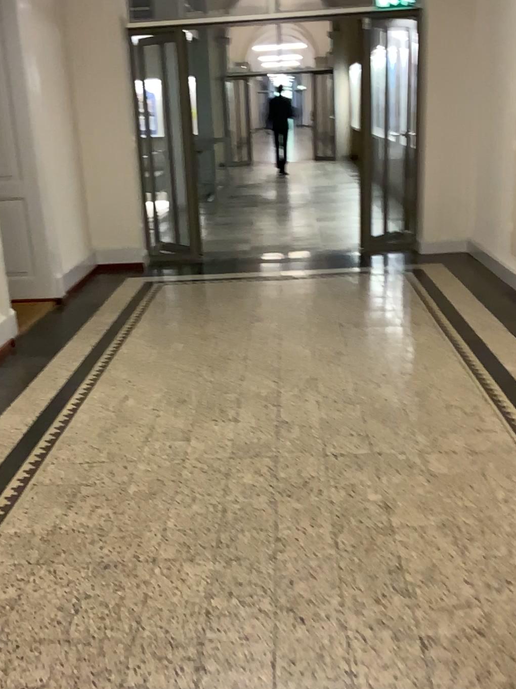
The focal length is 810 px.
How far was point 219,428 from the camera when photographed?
3.77 metres

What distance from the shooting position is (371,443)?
3.53m

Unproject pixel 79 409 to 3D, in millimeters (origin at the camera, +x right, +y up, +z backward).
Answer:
(-910, -329, -4096)

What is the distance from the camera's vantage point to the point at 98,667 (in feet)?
7.11

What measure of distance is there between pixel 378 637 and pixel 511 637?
361mm

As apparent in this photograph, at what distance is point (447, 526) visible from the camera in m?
2.82

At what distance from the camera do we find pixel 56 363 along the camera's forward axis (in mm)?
4842

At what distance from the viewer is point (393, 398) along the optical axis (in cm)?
403

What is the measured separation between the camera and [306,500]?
3.06 metres

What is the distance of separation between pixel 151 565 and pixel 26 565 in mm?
425

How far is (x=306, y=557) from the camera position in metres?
2.67

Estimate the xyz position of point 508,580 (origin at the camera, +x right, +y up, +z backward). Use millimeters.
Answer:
(764, -721, -2495)

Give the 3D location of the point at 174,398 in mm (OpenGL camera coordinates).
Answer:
(-434, -276, -4179)

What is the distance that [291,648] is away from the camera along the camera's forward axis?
2222mm
